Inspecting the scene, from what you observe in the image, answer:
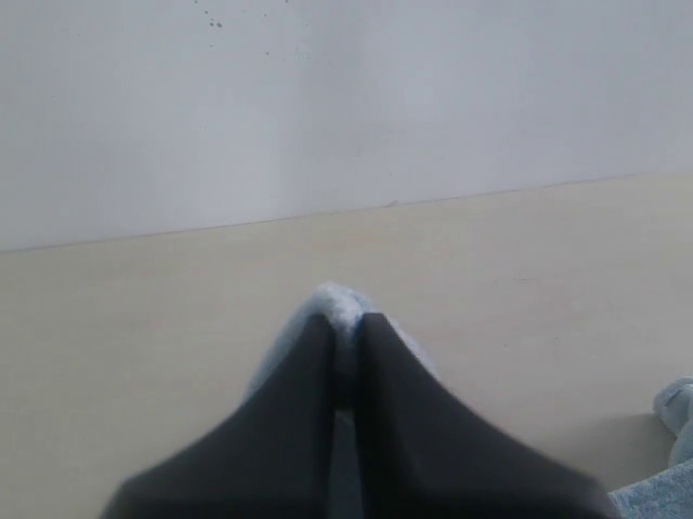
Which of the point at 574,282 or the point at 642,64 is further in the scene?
the point at 642,64

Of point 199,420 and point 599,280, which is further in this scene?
point 599,280

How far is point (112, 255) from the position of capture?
2.617 ft

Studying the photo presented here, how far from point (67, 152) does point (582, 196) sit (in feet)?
2.855

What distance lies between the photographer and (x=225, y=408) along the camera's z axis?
58.5 cm

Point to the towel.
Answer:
(339,307)

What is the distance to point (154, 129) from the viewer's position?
74.4 centimetres

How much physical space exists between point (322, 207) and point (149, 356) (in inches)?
15.04

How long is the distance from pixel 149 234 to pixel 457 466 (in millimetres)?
841

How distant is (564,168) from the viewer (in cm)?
101.4

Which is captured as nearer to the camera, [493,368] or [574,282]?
[493,368]

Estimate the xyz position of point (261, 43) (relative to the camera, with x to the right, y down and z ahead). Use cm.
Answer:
(-11.1, -25.9, 72.2)

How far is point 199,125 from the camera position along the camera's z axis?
0.762 metres

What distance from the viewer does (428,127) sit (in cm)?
87.5

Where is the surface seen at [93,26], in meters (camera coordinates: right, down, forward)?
(-0.302, -0.252, 0.649)

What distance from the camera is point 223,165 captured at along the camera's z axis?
31.85 inches

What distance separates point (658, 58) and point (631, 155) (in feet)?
0.638

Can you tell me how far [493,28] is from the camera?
0.800m
